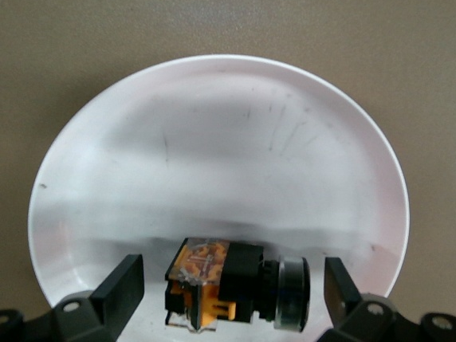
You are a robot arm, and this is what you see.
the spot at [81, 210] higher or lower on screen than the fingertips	Higher
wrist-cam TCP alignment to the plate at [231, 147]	Left by 0.2 centimeters, up by 6.3 centimeters
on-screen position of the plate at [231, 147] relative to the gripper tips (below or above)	Above
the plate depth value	15.7 centimeters
